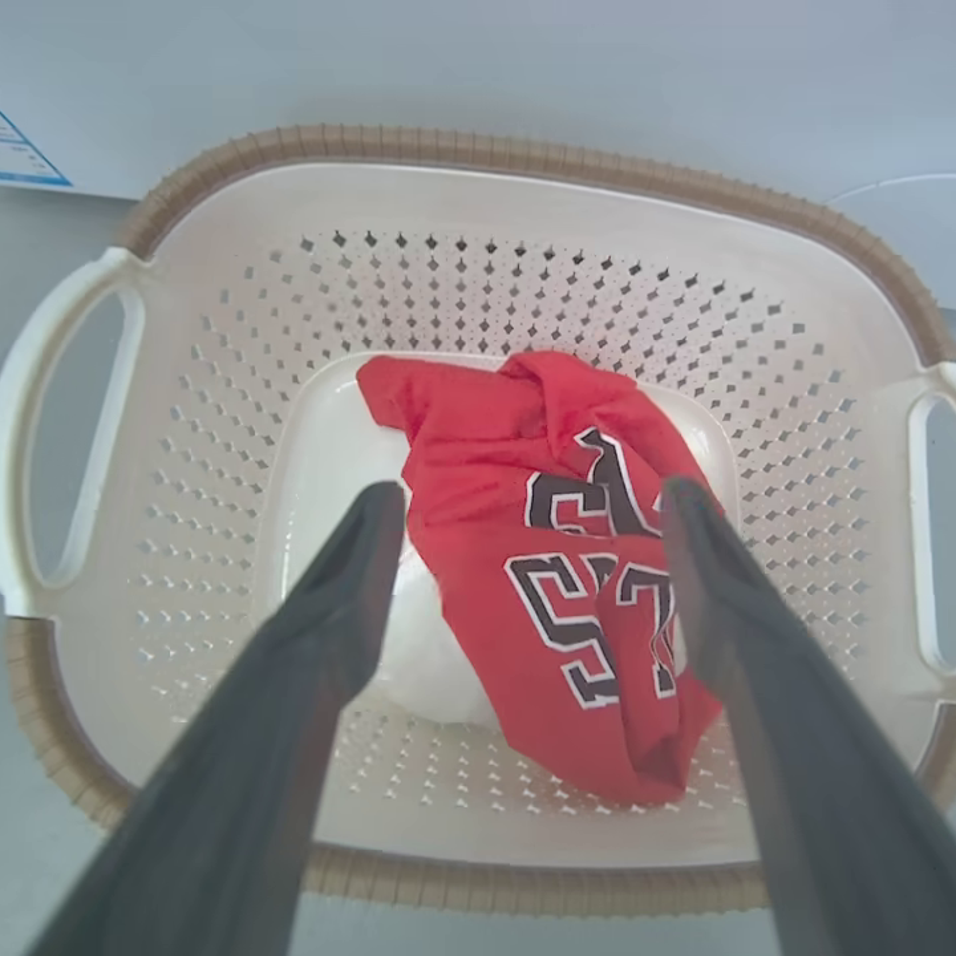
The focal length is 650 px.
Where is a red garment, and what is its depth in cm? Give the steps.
Position in the image: (549, 449)
Edge pixels: (508, 362), (653, 800)
Size in pixels = √((653 − 508)² + (800 − 362)²) = 461 px
Actual size ≈ 21.5 cm
Depth = focal length × actual size / size in pixels = 650 × 21.5 / 461 = 30.3 cm
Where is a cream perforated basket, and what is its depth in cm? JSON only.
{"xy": [336, 243], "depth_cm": 27.5}
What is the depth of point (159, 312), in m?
0.23
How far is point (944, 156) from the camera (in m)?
0.25
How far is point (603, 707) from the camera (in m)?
0.24
